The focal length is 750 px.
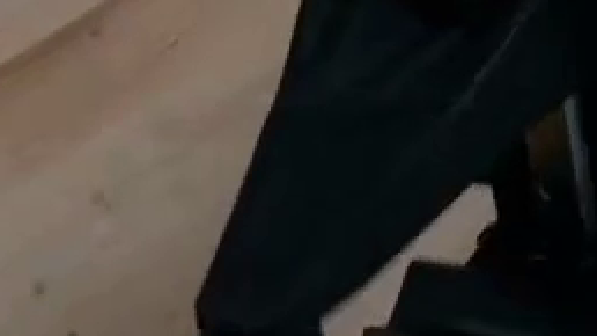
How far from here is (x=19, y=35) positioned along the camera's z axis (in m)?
0.30

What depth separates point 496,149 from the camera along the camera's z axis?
0.10 meters

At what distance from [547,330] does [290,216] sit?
0.227ft

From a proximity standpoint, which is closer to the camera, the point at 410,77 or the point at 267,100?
the point at 410,77

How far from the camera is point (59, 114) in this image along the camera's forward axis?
0.30 meters

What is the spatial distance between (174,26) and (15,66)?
73 millimetres

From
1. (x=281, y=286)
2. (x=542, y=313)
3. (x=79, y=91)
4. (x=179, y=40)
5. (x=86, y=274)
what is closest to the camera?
(x=281, y=286)

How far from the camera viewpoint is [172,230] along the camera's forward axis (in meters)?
0.30

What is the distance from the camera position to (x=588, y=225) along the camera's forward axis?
0.498 ft

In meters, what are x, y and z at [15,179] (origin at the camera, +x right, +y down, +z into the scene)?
(-0.110, 0.004, 0.281)

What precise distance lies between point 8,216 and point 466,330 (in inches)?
7.62

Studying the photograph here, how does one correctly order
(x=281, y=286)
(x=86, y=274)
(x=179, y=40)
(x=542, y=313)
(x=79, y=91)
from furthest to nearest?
(x=179, y=40)
(x=79, y=91)
(x=86, y=274)
(x=542, y=313)
(x=281, y=286)

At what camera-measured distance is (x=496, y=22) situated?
0.10m

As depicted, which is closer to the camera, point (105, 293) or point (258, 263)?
point (258, 263)

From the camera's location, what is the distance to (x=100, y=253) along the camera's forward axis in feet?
0.94

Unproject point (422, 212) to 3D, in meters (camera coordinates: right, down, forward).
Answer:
(0.015, 0.006, 0.093)

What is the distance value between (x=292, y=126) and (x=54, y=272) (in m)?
0.20

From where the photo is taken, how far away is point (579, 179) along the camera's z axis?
14.7 cm

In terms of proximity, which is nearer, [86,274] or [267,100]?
[86,274]

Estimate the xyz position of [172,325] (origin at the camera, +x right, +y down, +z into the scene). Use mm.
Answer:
(-50, 62, 289)

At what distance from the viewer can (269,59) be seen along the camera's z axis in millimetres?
348

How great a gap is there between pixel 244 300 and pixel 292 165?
0.067 feet

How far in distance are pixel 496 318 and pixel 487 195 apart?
0.772 feet
